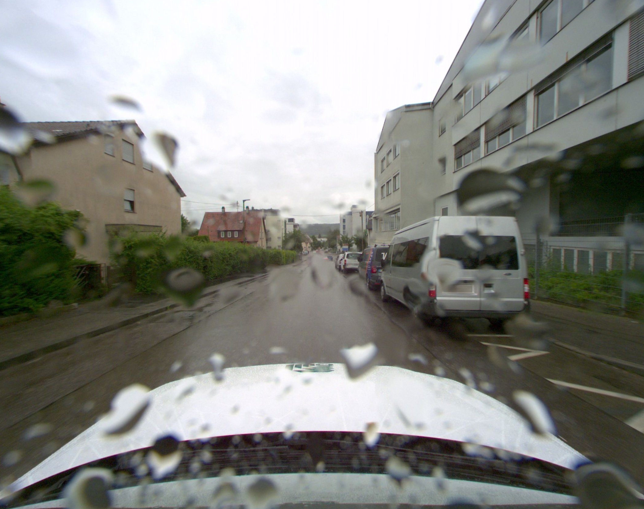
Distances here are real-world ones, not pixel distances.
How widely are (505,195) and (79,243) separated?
24.5 metres

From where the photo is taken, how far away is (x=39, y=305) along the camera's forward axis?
6.38 meters

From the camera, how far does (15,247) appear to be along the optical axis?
18.7 ft

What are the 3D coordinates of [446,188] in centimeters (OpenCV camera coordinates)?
(990, -527, 2439)

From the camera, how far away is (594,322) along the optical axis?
640cm

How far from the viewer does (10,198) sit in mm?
7162

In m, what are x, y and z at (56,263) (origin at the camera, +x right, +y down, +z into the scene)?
(-6.49, 0.21, 6.85)

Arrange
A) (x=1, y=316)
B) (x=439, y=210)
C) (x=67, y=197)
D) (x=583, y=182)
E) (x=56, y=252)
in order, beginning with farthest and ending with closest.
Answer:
(x=439, y=210), (x=583, y=182), (x=67, y=197), (x=56, y=252), (x=1, y=316)

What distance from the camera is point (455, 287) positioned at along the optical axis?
19.3 feet

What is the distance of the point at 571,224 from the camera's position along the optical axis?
52.0 feet

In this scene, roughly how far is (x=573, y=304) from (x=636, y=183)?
1480cm

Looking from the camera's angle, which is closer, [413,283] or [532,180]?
[413,283]

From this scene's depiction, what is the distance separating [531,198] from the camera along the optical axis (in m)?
19.7

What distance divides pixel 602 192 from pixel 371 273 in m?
14.9

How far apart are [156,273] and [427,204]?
23440 millimetres

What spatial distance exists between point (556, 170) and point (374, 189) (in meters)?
25.6

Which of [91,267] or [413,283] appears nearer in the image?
[413,283]

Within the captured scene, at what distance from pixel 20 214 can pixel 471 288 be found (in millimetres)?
9237

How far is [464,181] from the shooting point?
69.0ft

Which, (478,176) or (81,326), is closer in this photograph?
(81,326)

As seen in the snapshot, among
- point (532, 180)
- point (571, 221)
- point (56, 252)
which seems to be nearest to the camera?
point (56, 252)

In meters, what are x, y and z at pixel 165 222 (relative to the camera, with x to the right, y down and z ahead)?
(-10.78, -2.16, 19.60)

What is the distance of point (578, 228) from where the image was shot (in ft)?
58.1
